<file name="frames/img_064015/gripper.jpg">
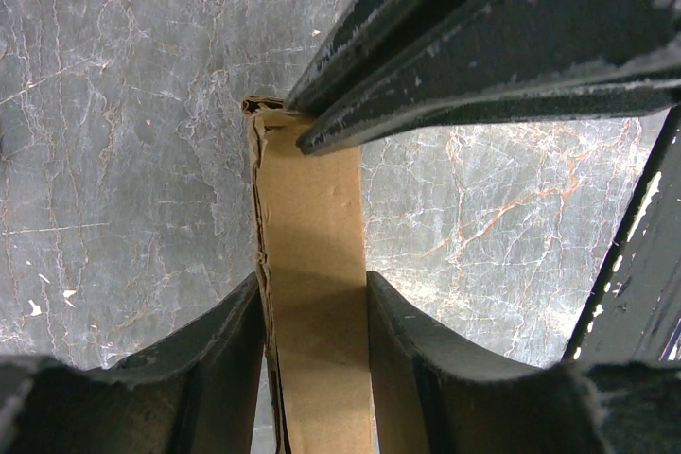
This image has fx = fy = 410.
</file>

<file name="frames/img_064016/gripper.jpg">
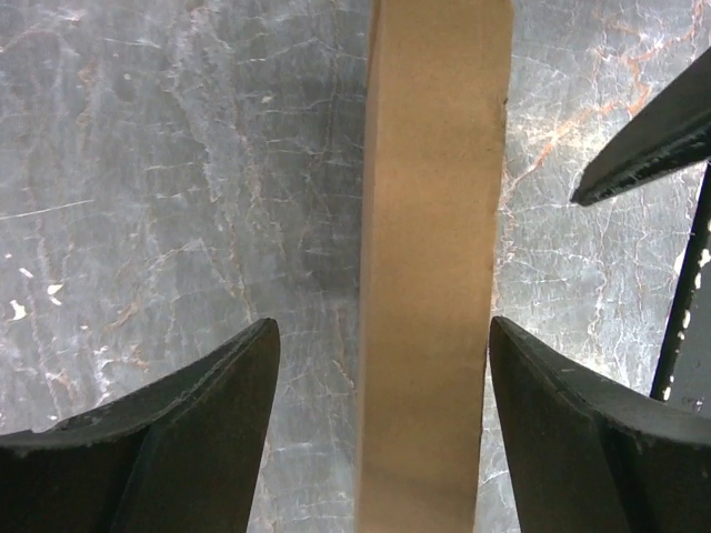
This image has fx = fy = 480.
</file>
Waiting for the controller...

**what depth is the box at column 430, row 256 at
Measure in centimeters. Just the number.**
12

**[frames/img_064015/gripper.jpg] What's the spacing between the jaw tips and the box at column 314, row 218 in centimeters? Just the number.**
4

